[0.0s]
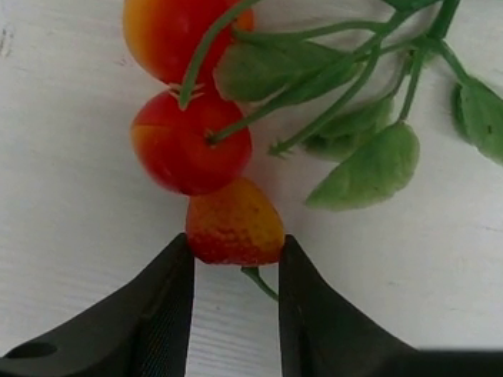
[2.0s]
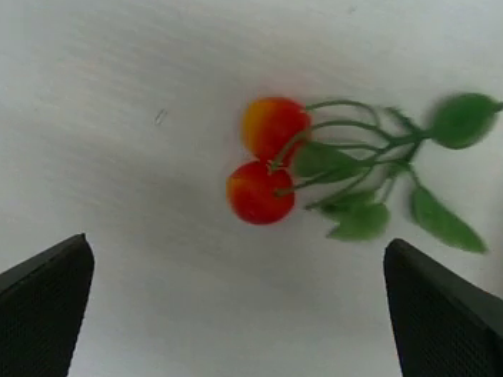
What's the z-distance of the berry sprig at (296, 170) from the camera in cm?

20.1

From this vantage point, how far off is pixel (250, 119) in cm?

19.5

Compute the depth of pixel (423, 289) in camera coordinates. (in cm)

11.6

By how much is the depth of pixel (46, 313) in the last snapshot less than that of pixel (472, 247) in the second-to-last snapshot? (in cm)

2.7

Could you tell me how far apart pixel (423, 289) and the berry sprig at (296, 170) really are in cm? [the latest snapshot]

9.2

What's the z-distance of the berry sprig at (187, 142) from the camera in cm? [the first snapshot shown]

11.4

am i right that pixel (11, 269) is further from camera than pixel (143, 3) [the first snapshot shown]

yes

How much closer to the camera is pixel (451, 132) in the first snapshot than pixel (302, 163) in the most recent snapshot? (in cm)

7.4

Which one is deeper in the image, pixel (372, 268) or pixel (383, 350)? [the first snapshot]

pixel (372, 268)

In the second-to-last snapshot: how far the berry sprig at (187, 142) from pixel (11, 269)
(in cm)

7.8

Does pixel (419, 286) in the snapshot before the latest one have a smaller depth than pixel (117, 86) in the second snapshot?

yes

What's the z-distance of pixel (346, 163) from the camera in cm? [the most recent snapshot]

20.5

